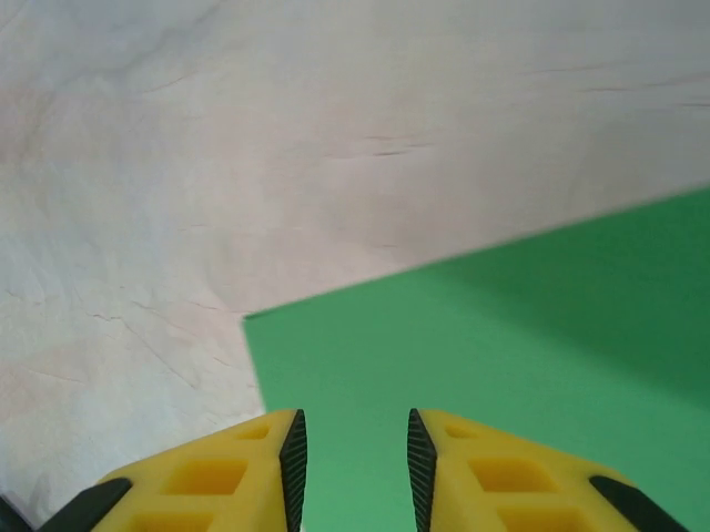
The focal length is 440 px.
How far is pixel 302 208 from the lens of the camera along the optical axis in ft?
0.48

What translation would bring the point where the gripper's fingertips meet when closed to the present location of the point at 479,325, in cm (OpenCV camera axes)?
(3.5, -1.9, 2.9)

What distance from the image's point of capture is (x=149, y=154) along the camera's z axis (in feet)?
0.61

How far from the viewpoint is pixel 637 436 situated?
0.11m

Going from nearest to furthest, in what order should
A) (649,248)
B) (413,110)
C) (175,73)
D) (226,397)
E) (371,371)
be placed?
(649,248) < (413,110) < (371,371) < (175,73) < (226,397)

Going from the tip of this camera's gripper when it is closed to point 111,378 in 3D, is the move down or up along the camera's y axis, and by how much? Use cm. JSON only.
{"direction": "down", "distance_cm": 2.8}

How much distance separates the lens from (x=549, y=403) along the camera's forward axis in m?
0.12

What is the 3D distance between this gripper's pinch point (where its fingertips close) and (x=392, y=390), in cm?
5.1

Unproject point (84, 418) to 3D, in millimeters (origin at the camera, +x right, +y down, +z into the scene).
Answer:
(-167, 95, 273)

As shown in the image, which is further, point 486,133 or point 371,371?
point 371,371

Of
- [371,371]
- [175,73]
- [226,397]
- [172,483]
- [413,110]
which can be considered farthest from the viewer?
[226,397]

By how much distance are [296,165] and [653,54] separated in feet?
0.32

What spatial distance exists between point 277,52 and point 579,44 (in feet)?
0.29

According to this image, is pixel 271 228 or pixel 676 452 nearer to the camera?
pixel 676 452

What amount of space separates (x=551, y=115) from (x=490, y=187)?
0.02 m

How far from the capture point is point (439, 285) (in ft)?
0.41

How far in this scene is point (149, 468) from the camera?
0.219 feet

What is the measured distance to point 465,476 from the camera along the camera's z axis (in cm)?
6.5

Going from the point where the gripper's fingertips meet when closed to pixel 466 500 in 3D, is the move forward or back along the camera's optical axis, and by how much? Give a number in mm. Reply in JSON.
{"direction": "back", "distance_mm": 35}

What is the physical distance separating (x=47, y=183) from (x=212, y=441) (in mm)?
232

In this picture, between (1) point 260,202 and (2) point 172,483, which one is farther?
(1) point 260,202

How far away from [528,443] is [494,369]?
51 millimetres

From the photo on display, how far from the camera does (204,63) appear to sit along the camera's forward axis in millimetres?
159

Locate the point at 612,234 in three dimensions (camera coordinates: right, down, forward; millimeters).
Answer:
(61, -8, 100)

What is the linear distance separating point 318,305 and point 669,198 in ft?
0.34

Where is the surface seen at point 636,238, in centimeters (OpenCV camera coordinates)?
(6.5, -0.7, 9.8)

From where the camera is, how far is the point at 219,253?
0.572ft
